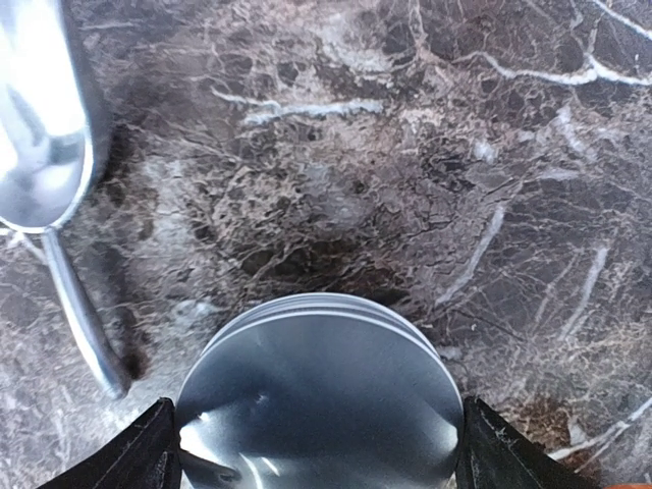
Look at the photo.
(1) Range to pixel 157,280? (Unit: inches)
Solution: 4.6 in.
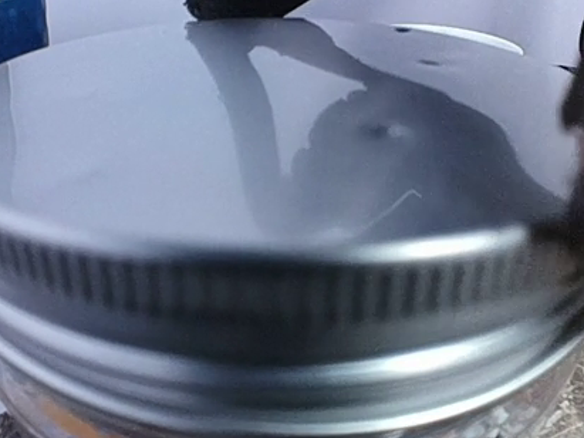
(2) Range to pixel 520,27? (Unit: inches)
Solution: 20.4 in.
